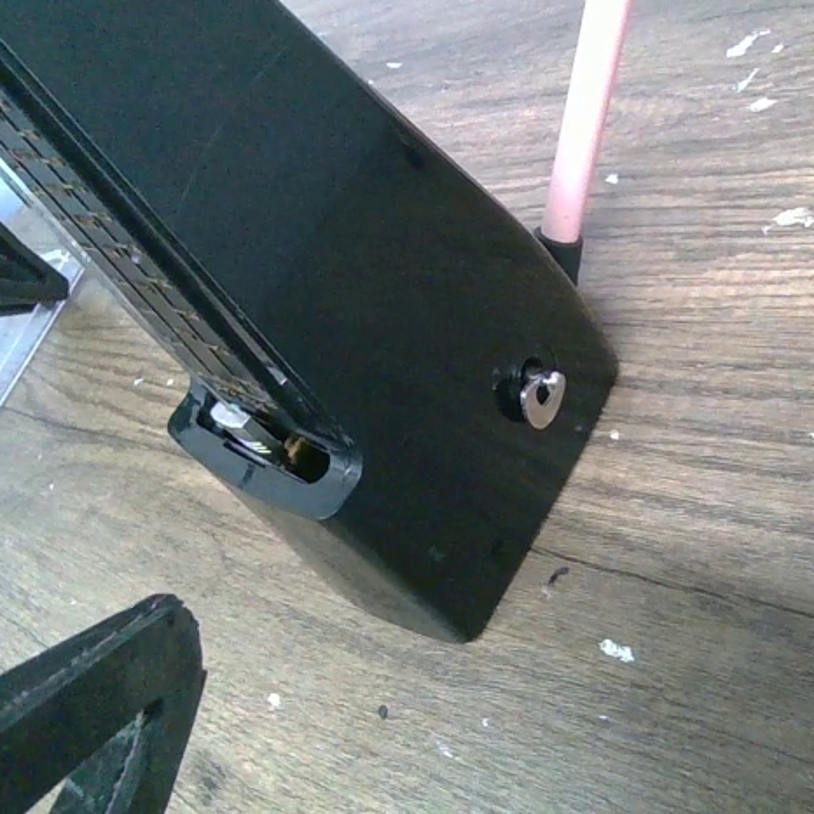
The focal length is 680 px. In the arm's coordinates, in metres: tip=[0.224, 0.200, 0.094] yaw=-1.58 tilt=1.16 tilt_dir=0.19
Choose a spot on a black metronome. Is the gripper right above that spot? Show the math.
Black metronome: pixel (400, 367)
Going straight down, the gripper lands at: (668, 756)
Offset right in the picture ~ -0.033 m
Offset up in the picture ~ 0.067 m
Picture right, in the arm's axes = (cos(yaw), sin(yaw)) = (cos(-1.58), sin(-1.58)) = (-0.009, -1.000)
Picture up, in the arm's axes = (-sin(yaw), cos(yaw)) = (1.000, -0.009)
Move = offset right * picture right + offset up * picture up = -0.033 * (-0.009, -1.000) + 0.067 * (1.000, -0.009) = (0.067, 0.032) m
Target = tip + move = (0.224, 0.200) + (0.067, 0.032) = (0.291, 0.232) m
Length of the move = sqrt(0.067**2 + 0.032**2) = 0.074 m
Lined up (within 0.02 m)? 0.074 >= 0.02, so no
